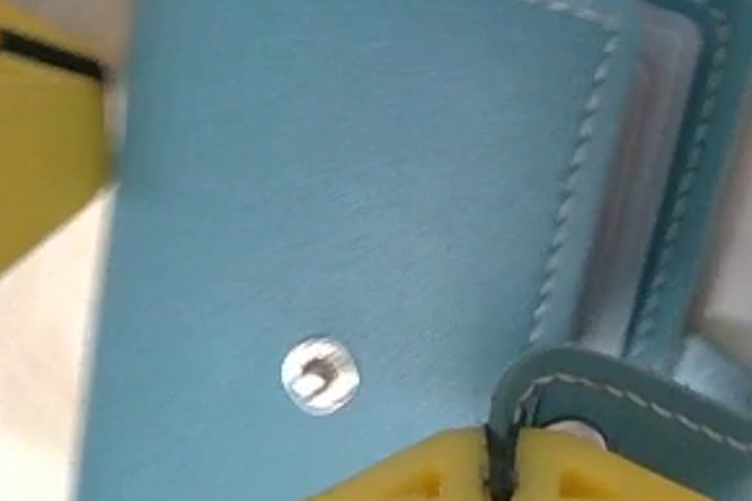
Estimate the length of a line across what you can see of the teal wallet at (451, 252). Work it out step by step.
True size ≈ 7.4 cm
Endpoints: (114, 213), (696, 281)
Apparent size = √((696 - 114)² + (281 - 213)²) = 586 px
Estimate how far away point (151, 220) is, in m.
0.128
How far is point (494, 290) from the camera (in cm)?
10.5
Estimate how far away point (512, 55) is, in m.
0.100
